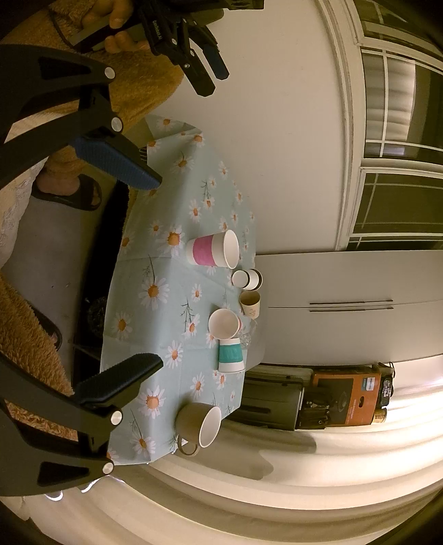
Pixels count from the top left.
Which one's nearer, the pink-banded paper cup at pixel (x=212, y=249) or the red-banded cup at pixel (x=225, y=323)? The pink-banded paper cup
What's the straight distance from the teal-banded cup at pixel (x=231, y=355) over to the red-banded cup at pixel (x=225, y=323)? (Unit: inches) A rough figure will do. 4 in
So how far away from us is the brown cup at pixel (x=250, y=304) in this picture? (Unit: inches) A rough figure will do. 26 in
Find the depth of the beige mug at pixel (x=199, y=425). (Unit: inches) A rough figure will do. 12 in
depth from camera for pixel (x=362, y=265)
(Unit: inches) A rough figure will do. 60 in
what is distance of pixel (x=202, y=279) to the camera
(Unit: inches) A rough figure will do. 19 in
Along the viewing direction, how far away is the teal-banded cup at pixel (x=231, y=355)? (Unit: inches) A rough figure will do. 20 in
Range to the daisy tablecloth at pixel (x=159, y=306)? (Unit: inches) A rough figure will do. 14 in
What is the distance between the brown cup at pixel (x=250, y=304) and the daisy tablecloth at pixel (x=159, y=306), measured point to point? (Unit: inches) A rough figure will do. 15 in
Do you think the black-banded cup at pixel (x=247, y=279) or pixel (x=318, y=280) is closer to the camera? The black-banded cup at pixel (x=247, y=279)
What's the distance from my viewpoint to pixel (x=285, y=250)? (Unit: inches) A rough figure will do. 75 in
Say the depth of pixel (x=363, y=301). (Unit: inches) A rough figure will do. 57 in
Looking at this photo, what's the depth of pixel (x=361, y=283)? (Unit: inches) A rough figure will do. 59 in
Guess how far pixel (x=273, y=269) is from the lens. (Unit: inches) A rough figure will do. 75 in
